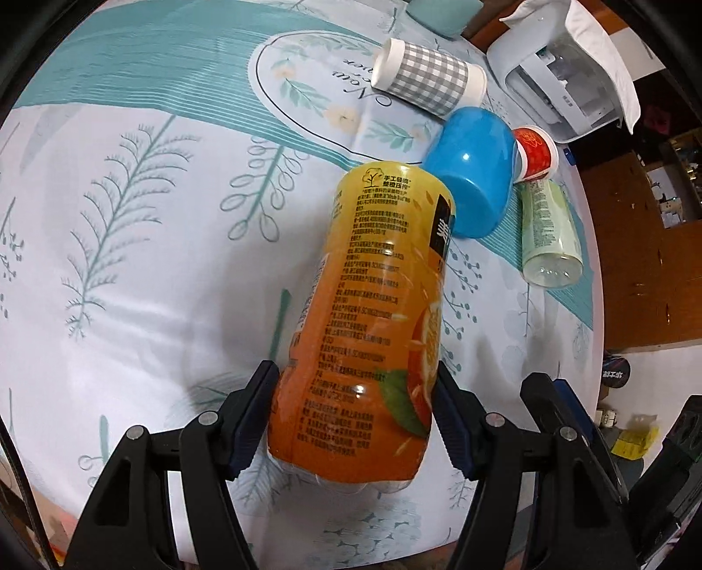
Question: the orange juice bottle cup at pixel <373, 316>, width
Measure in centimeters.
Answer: I'd put it at 5.1 cm.

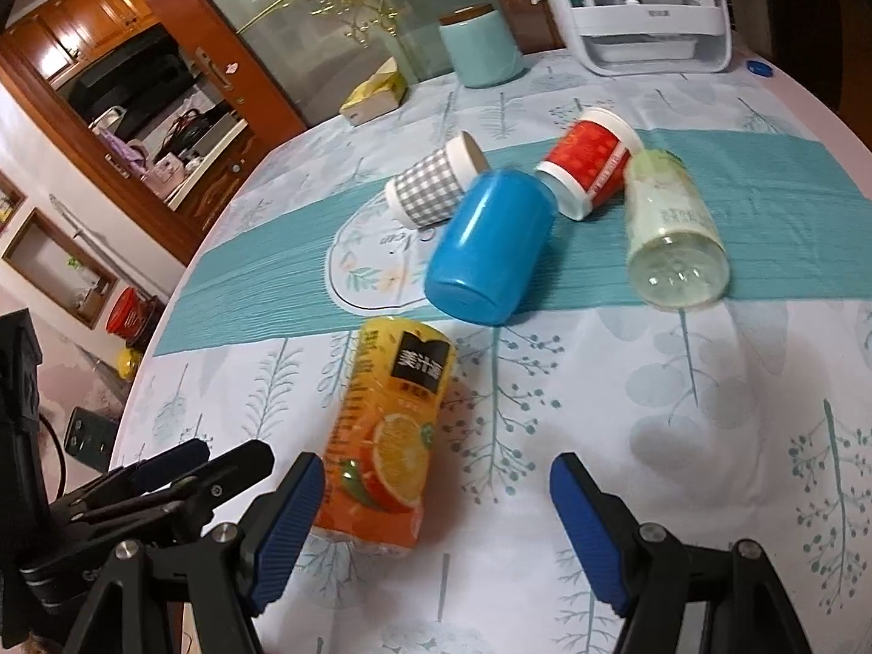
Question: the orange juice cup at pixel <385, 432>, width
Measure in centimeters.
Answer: I'd put it at 5.4 cm.

